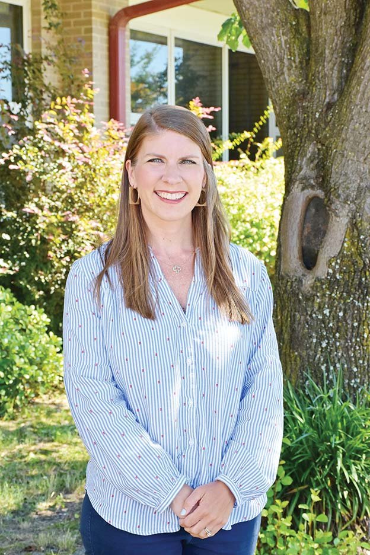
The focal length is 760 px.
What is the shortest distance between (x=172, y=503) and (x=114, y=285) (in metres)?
0.65

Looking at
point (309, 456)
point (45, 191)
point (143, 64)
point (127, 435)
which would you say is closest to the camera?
point (127, 435)

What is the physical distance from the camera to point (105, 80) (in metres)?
9.06

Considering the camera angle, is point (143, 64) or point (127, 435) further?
point (143, 64)

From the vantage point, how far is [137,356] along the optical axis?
2.19 metres

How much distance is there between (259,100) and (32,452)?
10.9m

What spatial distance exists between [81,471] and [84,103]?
4171mm

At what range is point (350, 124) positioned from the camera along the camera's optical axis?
3846 mm

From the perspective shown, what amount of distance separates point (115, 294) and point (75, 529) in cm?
227

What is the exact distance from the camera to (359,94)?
12.5ft

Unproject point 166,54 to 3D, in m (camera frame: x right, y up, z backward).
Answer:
(-0.28, 3.42, -11.65)

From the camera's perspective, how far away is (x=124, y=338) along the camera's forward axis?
86.8 inches

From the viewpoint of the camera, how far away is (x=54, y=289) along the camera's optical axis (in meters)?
7.36

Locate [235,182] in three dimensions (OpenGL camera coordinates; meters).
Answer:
(0.51, 0.96, -7.66)

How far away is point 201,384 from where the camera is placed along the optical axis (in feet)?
7.27

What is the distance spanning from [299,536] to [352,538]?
240 millimetres

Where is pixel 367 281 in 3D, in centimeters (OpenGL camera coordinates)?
(94, -2, -389)

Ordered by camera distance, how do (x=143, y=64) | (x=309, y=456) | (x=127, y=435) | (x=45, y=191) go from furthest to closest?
1. (x=143, y=64)
2. (x=45, y=191)
3. (x=309, y=456)
4. (x=127, y=435)

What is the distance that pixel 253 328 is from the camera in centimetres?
236

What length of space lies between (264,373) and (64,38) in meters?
7.47

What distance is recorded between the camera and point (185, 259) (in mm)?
2430

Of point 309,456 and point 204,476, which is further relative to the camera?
point 309,456

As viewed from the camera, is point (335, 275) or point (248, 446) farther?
point (335, 275)
